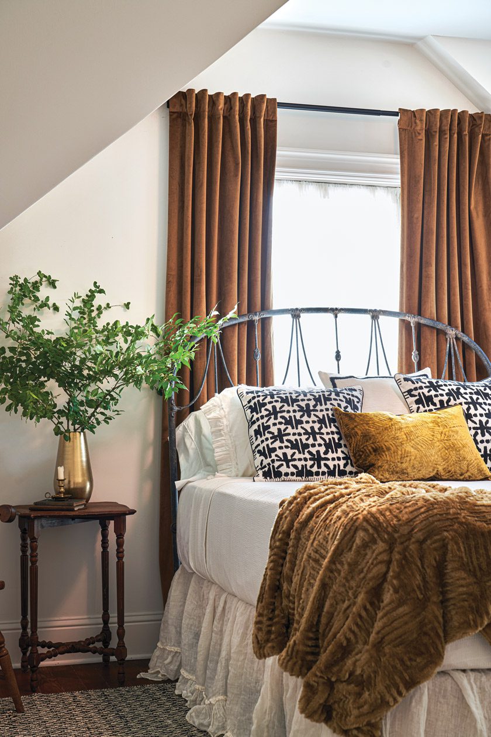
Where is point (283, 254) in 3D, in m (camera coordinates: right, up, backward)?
(0.19, 0.56, -3.60)

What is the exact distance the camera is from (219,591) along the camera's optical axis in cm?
250

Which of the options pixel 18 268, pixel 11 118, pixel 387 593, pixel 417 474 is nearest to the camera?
pixel 387 593

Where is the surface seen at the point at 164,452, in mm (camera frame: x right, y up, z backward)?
(-357, -370, -3221)

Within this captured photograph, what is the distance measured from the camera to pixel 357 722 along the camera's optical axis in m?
1.40

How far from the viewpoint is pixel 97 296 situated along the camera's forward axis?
3260 millimetres

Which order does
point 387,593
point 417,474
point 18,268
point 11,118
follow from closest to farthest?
point 387,593, point 11,118, point 417,474, point 18,268

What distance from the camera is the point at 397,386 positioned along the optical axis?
3.07 m

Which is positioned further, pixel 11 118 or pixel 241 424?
pixel 241 424

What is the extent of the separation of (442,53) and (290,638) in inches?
121

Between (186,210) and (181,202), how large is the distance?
0.22 ft

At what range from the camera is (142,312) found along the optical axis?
3.29 m

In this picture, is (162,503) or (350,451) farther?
(162,503)

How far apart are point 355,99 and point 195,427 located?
73.0 inches

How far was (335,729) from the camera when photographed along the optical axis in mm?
1457

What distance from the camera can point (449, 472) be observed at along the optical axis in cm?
257

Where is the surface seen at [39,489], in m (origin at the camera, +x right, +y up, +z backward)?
(-0.88, -0.52, -3.12)

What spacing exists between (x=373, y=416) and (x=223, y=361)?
0.89 metres

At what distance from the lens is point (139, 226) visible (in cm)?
332

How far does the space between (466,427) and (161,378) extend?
1211mm

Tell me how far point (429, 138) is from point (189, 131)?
121 centimetres

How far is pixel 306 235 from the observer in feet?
11.9

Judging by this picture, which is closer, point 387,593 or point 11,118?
point 387,593
